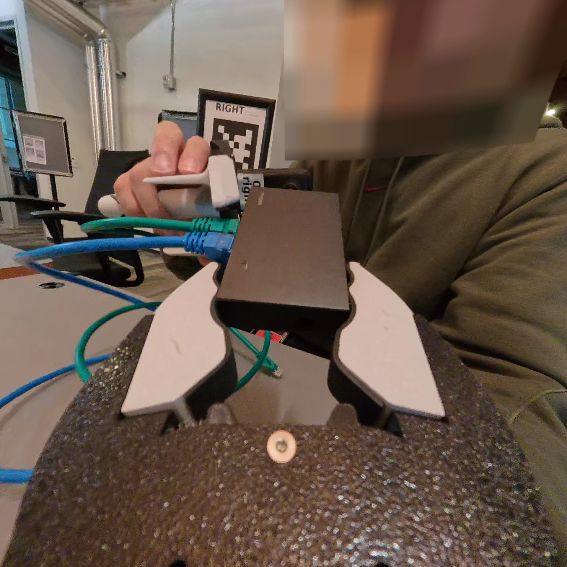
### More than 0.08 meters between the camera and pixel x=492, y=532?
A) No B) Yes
A

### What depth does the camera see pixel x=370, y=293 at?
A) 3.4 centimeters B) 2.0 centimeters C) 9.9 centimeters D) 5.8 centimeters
C

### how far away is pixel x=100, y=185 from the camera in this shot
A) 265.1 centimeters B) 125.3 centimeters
B

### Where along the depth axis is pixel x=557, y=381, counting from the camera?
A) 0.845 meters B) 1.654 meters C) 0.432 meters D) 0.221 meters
D

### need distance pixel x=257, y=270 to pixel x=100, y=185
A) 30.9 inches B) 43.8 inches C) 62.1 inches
C

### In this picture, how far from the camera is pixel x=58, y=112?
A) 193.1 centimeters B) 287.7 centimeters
B

